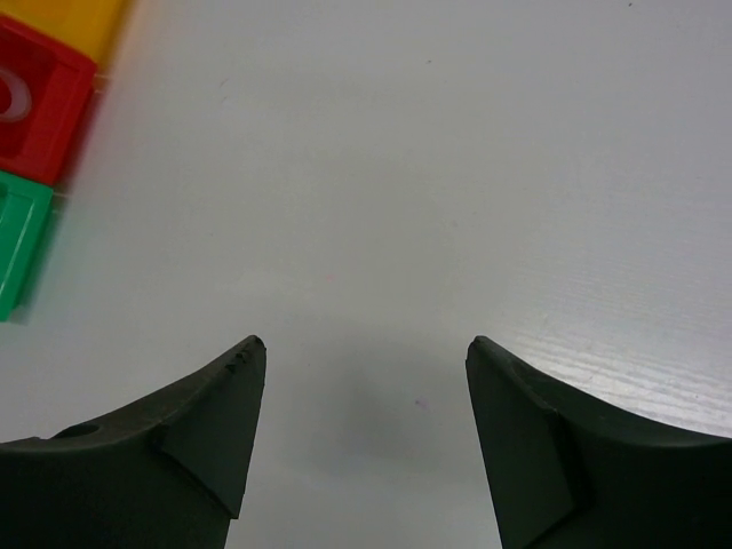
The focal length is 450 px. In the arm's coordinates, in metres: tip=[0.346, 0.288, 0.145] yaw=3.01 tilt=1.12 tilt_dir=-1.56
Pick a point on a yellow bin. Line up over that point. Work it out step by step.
Yellow bin: at (82, 23)
Where the gripper would land: (430, 371)
Error right in the image ≈ -0.284 m
Error up in the image ≈ 0.301 m
Image right, in the arm's axes = (cos(yaw), sin(yaw)) = (cos(3.01), sin(3.01)) = (-0.991, 0.131)
Image up, in the arm's axes = (-sin(yaw), cos(yaw)) = (-0.131, -0.991)
Move = error right × image right + error up × image up = -0.284 × (-0.991, 0.131) + 0.301 × (-0.131, -0.991) = (0.242, -0.335) m
Goal = tip + move = (0.346, 0.288) + (0.242, -0.335) = (0.588, -0.047) m
Distance to move = √(0.242² + (-0.335)²) = 0.413 m
Already lined up (within 0.02 m)? 0.413 ≥ 0.02, so no
